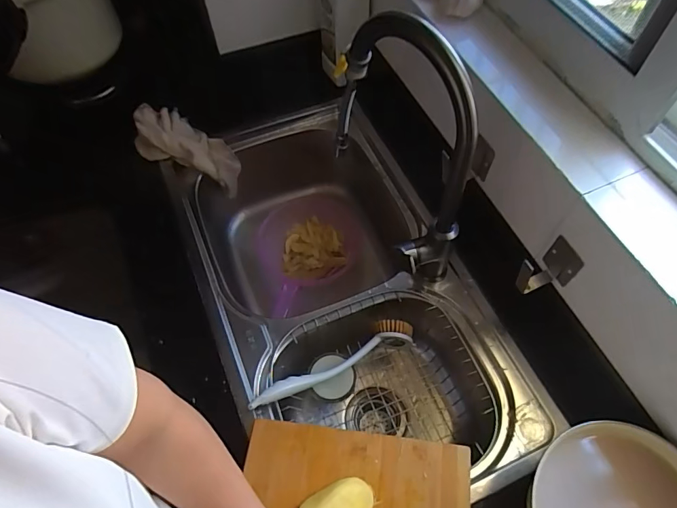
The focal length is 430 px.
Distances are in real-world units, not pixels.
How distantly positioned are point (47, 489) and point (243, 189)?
2.543ft

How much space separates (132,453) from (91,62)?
72.5 centimetres

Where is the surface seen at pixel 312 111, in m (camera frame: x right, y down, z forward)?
(-0.052, -0.286, 0.913)

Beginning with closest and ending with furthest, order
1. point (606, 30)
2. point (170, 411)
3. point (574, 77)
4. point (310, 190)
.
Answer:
point (170, 411)
point (606, 30)
point (574, 77)
point (310, 190)

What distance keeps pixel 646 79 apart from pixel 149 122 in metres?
0.778

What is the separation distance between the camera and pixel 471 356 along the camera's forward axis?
64.1 cm

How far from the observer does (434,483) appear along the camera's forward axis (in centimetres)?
51.4

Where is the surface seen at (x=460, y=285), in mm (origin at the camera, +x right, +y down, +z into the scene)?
(200, 54, 697)

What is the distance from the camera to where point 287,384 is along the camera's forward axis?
0.607 meters

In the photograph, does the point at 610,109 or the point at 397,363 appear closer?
the point at 610,109

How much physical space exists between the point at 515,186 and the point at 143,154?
0.664 metres

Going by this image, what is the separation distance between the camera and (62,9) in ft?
2.427

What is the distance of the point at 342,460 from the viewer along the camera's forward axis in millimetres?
530

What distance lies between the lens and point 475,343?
2.146 ft

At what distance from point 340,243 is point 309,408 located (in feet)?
1.247

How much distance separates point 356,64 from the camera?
0.547 meters

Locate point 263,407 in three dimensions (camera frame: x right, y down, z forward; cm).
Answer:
(-10.6, 22.0, 59.8)

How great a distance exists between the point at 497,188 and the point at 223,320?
0.474 meters

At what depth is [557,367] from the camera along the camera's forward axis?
885 millimetres

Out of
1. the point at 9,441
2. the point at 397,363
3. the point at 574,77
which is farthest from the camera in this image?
the point at 397,363

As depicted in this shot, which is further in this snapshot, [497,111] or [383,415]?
[383,415]

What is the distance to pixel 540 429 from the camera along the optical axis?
56.6cm
